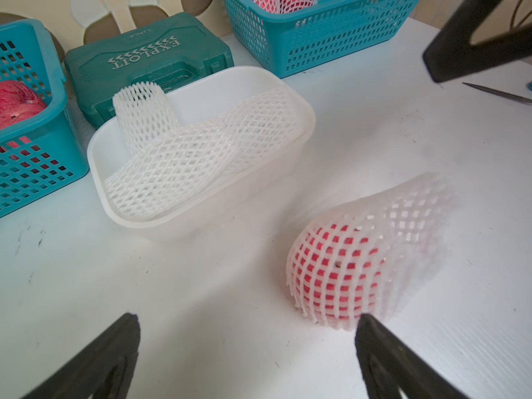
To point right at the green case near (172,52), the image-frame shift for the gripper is up.
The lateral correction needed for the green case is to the left.
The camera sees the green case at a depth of 14.3 inches.
